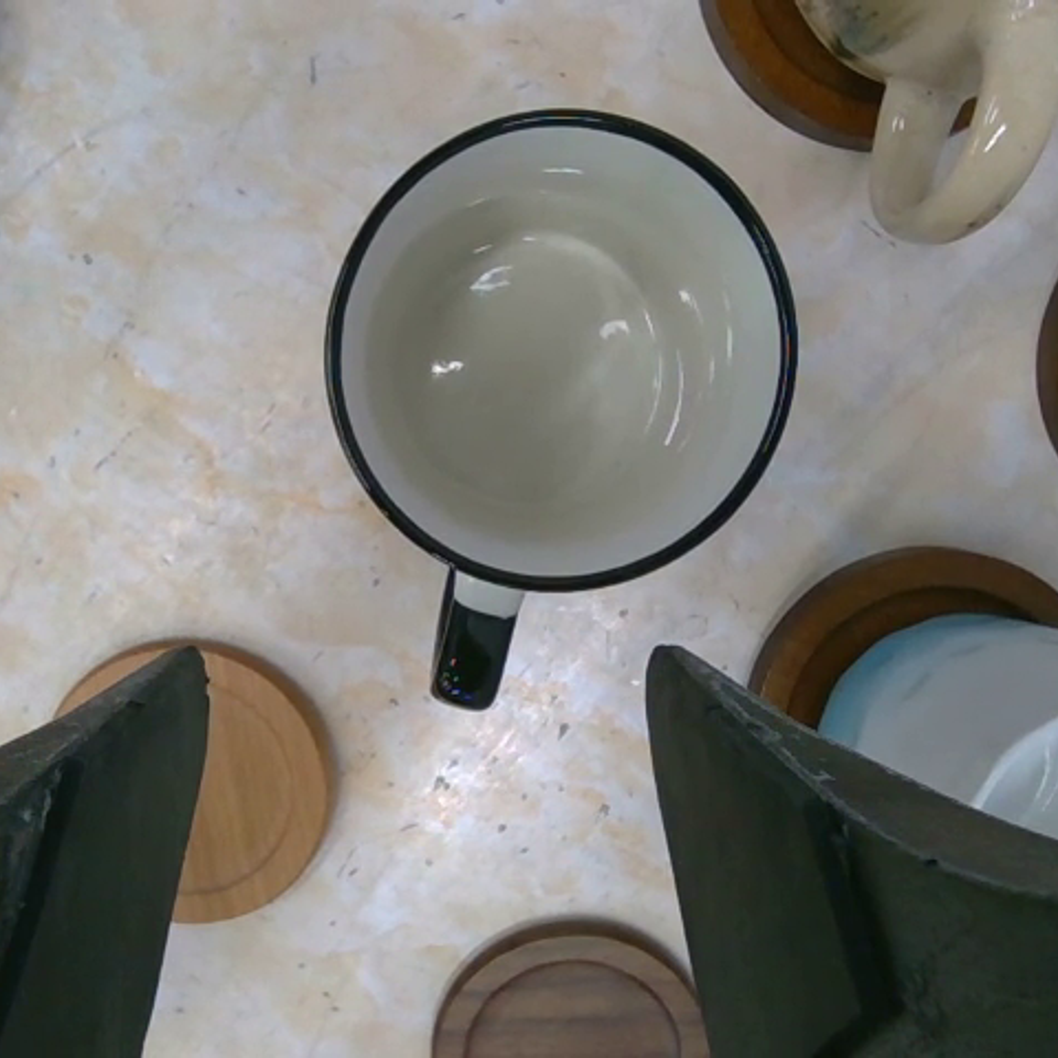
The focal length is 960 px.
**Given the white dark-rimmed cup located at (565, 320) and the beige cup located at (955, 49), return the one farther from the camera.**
white dark-rimmed cup

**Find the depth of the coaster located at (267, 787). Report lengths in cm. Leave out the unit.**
29.1

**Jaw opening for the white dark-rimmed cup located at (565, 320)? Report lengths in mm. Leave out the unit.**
88

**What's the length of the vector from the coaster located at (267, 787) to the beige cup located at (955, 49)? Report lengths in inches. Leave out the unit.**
10.3

